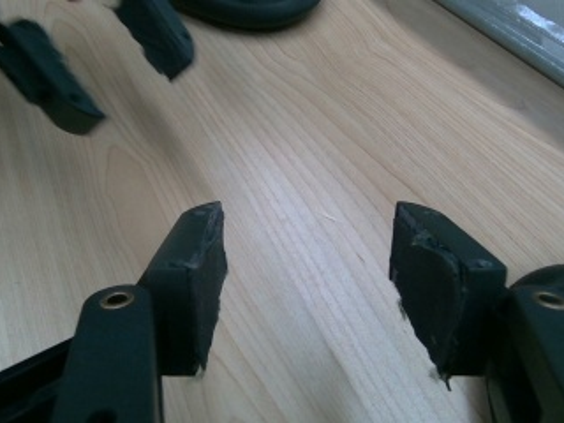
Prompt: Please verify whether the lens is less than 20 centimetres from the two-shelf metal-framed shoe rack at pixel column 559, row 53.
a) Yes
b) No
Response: b

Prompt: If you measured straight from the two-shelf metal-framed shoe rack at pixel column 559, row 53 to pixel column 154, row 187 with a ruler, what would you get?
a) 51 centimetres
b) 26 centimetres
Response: b

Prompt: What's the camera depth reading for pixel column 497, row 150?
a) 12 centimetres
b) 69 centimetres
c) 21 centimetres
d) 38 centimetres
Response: c

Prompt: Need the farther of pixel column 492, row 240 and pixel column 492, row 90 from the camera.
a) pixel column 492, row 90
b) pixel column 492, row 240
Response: a

